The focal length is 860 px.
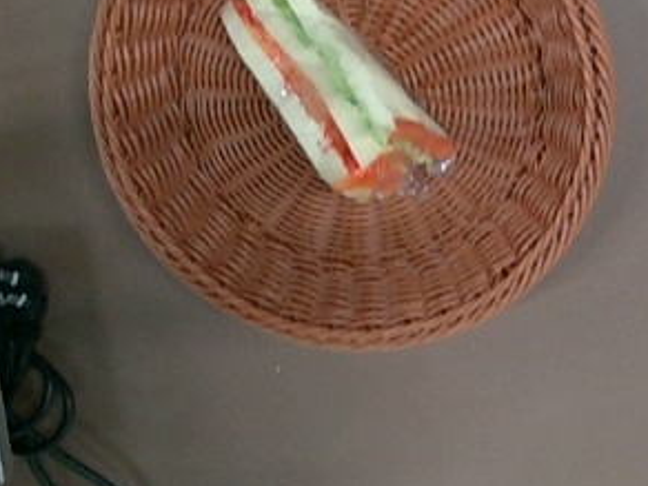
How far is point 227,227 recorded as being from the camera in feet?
1.80

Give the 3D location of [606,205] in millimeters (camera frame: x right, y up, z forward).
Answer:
(177, 23, 520)

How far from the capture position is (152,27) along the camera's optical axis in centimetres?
50.1

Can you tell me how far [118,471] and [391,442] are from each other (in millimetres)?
200

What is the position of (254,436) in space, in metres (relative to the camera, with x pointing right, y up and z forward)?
(-0.046, -0.133, 0.626)

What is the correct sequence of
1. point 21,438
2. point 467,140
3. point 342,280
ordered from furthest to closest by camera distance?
point 21,438 > point 342,280 > point 467,140

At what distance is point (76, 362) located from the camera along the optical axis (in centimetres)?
63.1

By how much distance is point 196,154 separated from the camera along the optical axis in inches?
21.41

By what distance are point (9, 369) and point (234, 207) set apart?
19.1 cm

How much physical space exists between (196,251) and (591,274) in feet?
0.81

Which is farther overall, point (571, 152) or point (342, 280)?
point (342, 280)

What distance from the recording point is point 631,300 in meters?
0.54

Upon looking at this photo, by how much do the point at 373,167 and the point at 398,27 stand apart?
0.12 metres

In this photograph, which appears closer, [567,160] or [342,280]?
[567,160]

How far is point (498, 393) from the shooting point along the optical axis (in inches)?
22.83

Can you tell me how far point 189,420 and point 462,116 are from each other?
29.2 cm

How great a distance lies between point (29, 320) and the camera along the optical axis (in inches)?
23.59

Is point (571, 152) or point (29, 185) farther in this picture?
point (29, 185)

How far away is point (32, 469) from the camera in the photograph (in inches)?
26.01

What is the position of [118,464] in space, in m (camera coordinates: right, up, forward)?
(-0.143, -0.157, 0.656)

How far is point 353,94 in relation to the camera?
0.42 meters

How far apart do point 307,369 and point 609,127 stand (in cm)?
26.6

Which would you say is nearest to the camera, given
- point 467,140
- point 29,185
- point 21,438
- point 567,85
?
point 567,85
